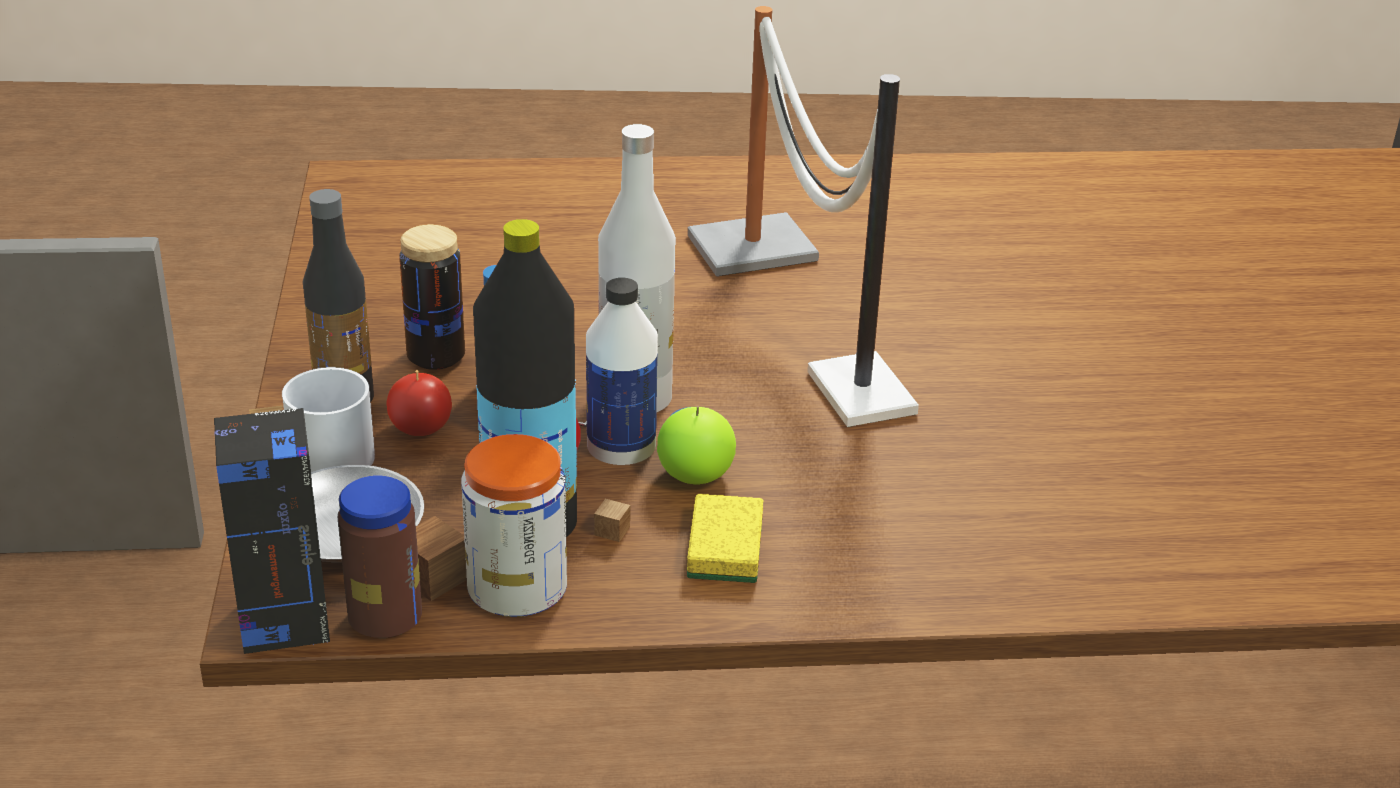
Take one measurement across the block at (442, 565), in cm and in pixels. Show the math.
True size ≈ 6.6 cm
Endpoints: (439, 519), (444, 592)
Apparent size = √((444 − 439)² + (592 − 519)²) = 73 px
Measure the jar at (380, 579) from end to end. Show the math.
True size ≈ 14.2 cm
Endpoints: (372, 476), (386, 637)
Apparent size = √((386 − 372)² + (637 − 476)²) = 162 px
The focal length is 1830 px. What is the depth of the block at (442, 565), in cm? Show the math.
Distance = focal length × true size / apparent size = 1830 × 6.6 / 73 = 165.5 cm
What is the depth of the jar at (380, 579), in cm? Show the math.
Distance = focal length × true size / apparent size = 1830 × 14.2 / 162 = 160.4 cm
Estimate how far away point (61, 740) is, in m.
2.70
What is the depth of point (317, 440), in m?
1.73
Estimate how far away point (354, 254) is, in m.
2.13
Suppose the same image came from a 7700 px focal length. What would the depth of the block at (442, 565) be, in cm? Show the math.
Distance = focal length × true size / apparent size = 7700 × 6.6 / 73 = 696.2 cm
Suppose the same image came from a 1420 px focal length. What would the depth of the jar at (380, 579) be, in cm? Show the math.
Distance = focal length × true size / apparent size = 1420 × 14.2 / 162 = 124.5 cm
